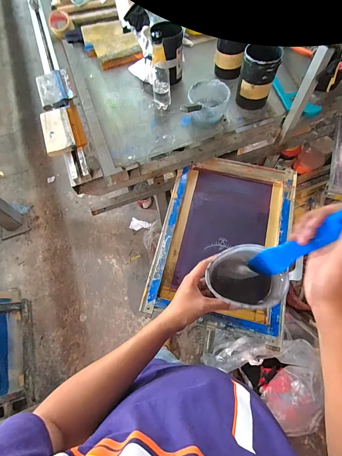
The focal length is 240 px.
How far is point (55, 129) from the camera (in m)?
0.759
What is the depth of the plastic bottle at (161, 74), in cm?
75.3
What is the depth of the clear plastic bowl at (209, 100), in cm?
78.0
